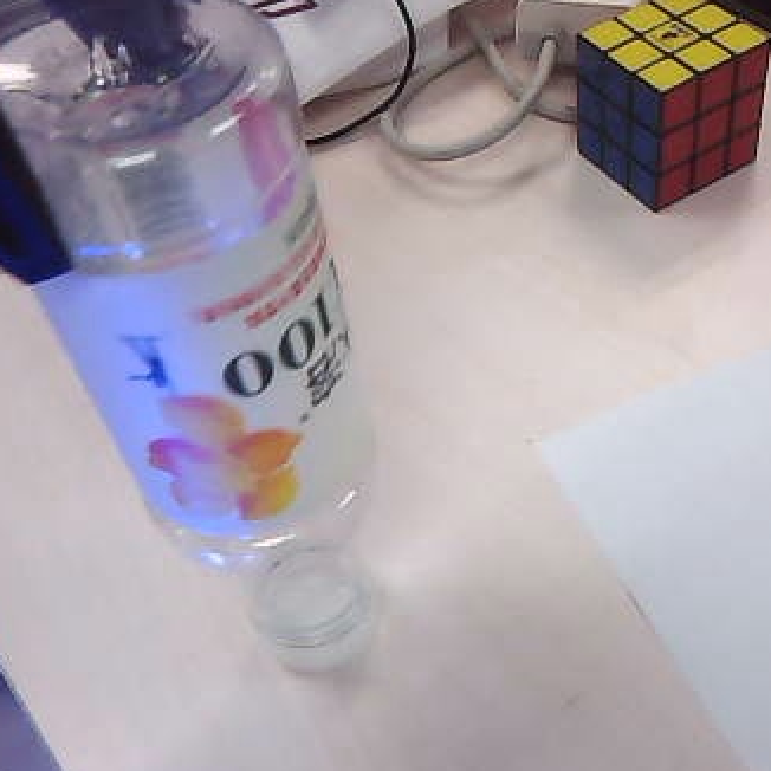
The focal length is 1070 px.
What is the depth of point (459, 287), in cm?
45.4
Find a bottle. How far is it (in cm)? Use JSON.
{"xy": [195, 308], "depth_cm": 20.9}
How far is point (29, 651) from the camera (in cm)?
36.4
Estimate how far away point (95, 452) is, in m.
0.42
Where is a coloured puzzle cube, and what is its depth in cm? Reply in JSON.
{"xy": [668, 72], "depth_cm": 43.1}
